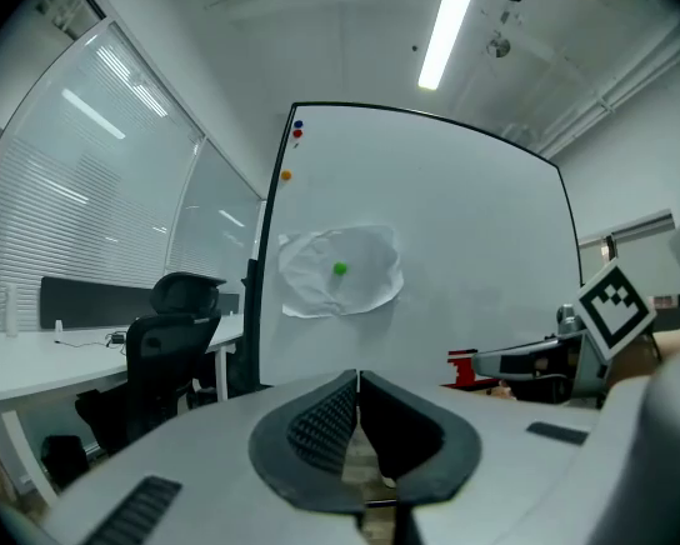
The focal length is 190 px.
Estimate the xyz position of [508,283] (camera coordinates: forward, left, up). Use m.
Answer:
(0.436, -0.496, -0.029)

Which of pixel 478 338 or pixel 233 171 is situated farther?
pixel 233 171

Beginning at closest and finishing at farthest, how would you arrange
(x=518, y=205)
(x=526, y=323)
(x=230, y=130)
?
(x=526, y=323) < (x=518, y=205) < (x=230, y=130)

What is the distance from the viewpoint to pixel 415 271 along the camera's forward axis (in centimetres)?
44.8

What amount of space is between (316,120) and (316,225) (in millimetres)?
384

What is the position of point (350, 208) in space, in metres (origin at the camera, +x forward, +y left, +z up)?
(0.476, -0.026, 0.168)

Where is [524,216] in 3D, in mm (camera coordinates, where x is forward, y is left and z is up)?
(466, -627, 199)

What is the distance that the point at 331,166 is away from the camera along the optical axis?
49.7 cm

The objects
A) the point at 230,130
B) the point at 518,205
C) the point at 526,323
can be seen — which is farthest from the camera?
the point at 230,130

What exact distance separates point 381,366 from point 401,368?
0.051 meters

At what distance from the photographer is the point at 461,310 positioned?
1.411 ft

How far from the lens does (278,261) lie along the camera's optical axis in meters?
0.461

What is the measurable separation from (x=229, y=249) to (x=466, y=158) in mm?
2335

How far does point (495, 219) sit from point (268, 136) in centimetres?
327.0

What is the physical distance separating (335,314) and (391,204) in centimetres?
32.0

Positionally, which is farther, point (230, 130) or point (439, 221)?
point (230, 130)

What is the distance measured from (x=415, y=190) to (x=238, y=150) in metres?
2.413

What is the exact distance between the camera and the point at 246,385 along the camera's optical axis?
41.9 cm

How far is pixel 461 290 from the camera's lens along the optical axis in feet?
1.436

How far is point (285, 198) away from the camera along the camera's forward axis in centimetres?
48.7

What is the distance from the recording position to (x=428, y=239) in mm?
459

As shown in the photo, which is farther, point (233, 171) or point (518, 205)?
point (233, 171)

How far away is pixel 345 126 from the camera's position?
20.43 inches
